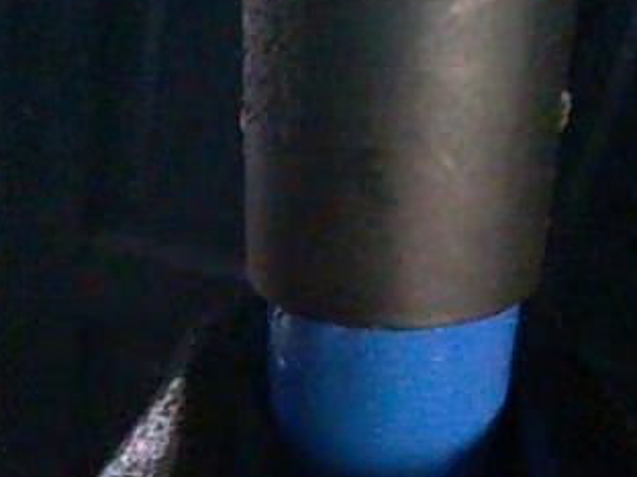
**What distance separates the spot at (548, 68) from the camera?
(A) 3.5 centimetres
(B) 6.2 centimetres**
(B) 6.2 centimetres

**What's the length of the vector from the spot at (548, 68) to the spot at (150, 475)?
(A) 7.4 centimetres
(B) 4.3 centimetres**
(B) 4.3 centimetres

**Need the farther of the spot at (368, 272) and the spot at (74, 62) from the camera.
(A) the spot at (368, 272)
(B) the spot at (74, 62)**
(B) the spot at (74, 62)

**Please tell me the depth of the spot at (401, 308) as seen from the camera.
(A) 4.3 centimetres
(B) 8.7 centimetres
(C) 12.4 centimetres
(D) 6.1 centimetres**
(D) 6.1 centimetres

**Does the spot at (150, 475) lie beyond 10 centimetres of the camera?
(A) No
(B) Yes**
(A) No

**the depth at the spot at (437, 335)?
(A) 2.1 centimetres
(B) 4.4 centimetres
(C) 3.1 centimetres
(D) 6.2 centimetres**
(D) 6.2 centimetres

